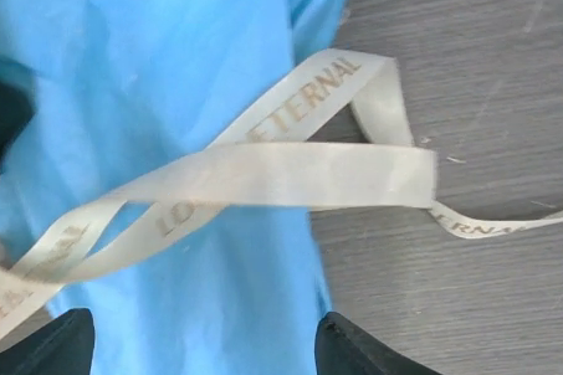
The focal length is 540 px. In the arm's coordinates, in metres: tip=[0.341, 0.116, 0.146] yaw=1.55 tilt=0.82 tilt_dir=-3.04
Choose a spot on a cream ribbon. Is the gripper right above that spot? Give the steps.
Cream ribbon: pixel (259, 168)
Spot straight below the gripper: (230, 285)
Error right in the image ≈ 0.014 m
Error up in the image ≈ 0.052 m
Image right, in the arm's axes = (cos(yaw), sin(yaw)) = (cos(1.55), sin(1.55)) = (0.021, 1.000)
Image up, in the arm's axes = (-sin(yaw), cos(yaw)) = (-1.000, 0.021)
Move = error right * image right + error up * image up = 0.014 * (0.021, 1.000) + 0.052 * (-1.000, 0.021) = (-0.052, 0.015) m
Target = tip + move = (0.341, 0.116) + (-0.052, 0.015) = (0.289, 0.131) m
Distance to move = sqrt((-0.052)^2 + 0.015^2) = 0.054 m
Lined up (within 0.02 m)? 0.054 >= 0.02, so no
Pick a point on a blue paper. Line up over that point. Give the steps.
Blue paper: pixel (146, 40)
Spot straight below the gripper: (230, 285)
Error right in the image ≈ -0.035 m
Error up in the image ≈ 0.108 m
Image right, in the arm's axes = (cos(yaw), sin(yaw)) = (cos(1.55), sin(1.55)) = (0.021, 1.000)
Image up, in the arm's axes = (-sin(yaw), cos(yaw)) = (-1.000, 0.021)
Move = error right * image right + error up * image up = -0.035 * (0.021, 1.000) + 0.108 * (-1.000, 0.021) = (-0.109, -0.033) m
Target = tip + move = (0.341, 0.116) + (-0.109, -0.033) = (0.232, 0.083) m
Distance to move = sqrt((-0.109)^2 + (-0.033)^2) = 0.114 m
Lined up before the move (within 0.02 m)? 0.114 >= 0.02, so no
